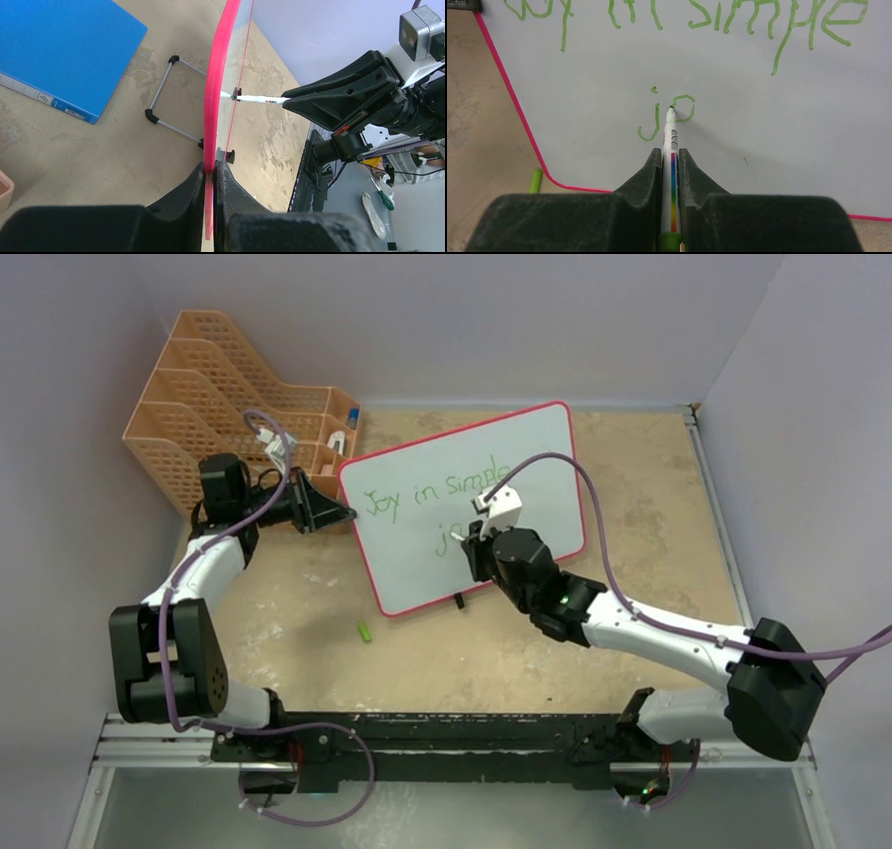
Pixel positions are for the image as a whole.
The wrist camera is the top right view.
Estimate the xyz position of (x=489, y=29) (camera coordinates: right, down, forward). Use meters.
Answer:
(-0.152, -0.083, 0.186)

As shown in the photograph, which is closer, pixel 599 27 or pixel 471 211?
pixel 599 27

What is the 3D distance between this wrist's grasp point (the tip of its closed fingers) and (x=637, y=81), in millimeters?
79

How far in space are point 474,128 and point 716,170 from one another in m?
0.385

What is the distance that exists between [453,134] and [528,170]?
0.154m

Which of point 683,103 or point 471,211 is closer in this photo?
point 683,103

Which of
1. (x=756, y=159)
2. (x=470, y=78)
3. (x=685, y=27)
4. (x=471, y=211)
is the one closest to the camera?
(x=685, y=27)

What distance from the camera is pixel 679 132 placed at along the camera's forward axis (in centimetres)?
21.9

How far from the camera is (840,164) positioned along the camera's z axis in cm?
21.3

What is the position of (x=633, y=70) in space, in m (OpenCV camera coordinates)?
(-0.033, -0.050, 0.190)

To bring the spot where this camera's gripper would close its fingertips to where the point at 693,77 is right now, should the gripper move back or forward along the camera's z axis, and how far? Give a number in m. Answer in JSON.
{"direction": "forward", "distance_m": 0.038}

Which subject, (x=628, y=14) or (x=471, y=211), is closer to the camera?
(x=628, y=14)

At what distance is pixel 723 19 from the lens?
161mm

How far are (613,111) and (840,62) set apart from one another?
189 millimetres

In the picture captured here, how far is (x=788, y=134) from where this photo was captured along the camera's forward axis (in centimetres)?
20.4

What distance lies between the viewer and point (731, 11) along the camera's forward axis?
0.516ft

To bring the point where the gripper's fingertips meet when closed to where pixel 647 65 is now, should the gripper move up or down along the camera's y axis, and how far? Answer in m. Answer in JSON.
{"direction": "up", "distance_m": 0.069}

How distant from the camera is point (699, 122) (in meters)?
0.210

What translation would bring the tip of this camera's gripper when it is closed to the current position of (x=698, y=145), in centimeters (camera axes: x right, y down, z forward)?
(2.6, 0.0, 7.4)

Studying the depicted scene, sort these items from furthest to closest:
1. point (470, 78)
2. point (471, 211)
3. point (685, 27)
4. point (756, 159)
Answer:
point (470, 78) → point (471, 211) → point (756, 159) → point (685, 27)

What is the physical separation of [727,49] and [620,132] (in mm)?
127

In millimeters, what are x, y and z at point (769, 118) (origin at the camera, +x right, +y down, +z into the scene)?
(83, -10, 198)

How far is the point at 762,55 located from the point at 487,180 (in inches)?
15.59

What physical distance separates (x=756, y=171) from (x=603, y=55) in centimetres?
18.2

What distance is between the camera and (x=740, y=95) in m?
0.190

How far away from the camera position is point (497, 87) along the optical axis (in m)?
0.380

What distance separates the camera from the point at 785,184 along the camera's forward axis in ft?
0.772
